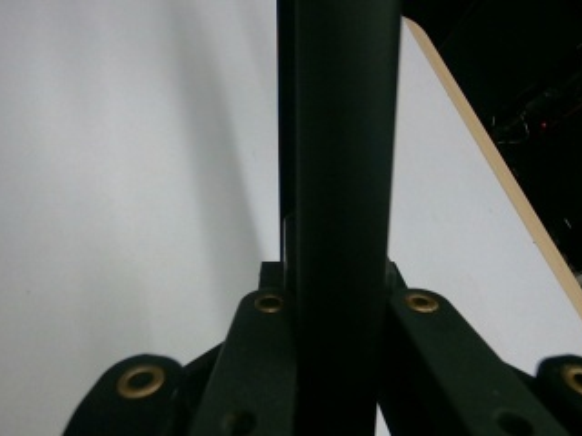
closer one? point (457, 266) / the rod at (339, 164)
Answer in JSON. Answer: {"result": "rod at (339, 164)"}
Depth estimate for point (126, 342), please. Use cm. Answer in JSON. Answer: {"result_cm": 15.9}
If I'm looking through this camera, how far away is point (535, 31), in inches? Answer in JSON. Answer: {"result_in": 51.9}
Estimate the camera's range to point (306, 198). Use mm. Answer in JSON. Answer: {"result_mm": 56}
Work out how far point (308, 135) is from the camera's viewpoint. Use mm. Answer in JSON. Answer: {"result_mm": 53}
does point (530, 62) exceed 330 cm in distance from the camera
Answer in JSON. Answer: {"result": false}
